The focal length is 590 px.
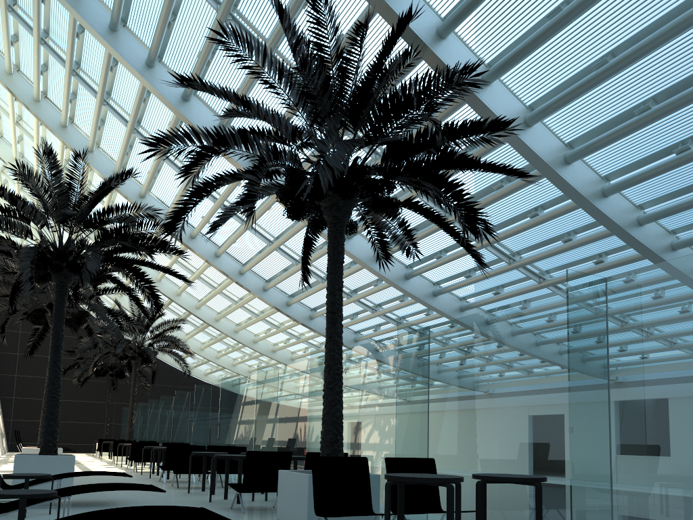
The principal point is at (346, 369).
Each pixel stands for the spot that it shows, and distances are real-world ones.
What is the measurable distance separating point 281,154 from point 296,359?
63.8 feet

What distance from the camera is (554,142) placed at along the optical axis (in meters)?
9.57

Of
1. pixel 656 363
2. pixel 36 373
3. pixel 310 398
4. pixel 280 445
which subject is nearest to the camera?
pixel 656 363

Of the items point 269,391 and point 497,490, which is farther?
point 269,391

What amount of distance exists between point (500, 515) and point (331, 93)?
5.66 meters

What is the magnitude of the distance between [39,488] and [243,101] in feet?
25.4

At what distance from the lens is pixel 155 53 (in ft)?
40.4

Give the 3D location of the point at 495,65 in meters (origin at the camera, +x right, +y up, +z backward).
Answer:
(2.19, 4.49, -8.71)

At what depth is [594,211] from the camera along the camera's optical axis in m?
10.0

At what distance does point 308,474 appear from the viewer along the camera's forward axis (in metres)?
7.04

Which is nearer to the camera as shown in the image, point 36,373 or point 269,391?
point 269,391

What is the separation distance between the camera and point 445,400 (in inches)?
299

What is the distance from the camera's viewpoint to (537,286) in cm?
1365

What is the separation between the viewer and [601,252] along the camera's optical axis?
1224 centimetres

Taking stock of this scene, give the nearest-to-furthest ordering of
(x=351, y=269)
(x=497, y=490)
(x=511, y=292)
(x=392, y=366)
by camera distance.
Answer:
(x=497, y=490) < (x=392, y=366) < (x=511, y=292) < (x=351, y=269)

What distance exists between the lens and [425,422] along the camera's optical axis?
7.88 m

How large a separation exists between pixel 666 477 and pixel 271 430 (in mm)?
9067

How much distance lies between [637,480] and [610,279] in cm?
185

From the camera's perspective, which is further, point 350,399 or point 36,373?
point 36,373

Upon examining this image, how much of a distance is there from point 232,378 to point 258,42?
9.65 metres

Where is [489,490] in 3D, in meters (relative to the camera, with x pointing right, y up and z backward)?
(1.63, -1.38, -6.74)

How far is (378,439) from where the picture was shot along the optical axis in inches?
355

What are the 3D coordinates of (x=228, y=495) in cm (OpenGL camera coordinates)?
(-220, -234, -1099)
